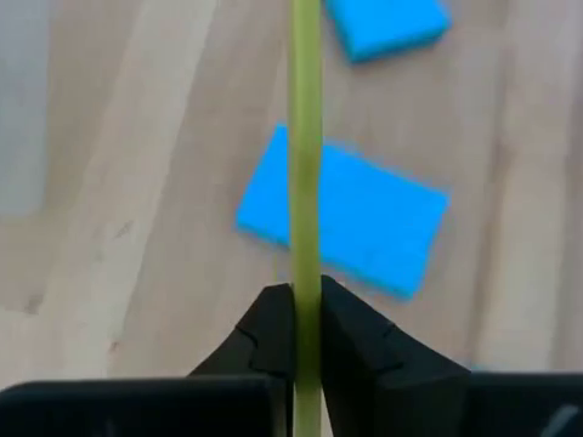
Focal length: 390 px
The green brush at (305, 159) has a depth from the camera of 8 cm.
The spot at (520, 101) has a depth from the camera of 25 cm.
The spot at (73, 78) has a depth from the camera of 23 cm.
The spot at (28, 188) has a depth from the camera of 21 cm.
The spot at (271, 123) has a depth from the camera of 23 cm.
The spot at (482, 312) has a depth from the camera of 22 cm.
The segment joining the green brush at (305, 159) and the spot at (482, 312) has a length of 19 cm.
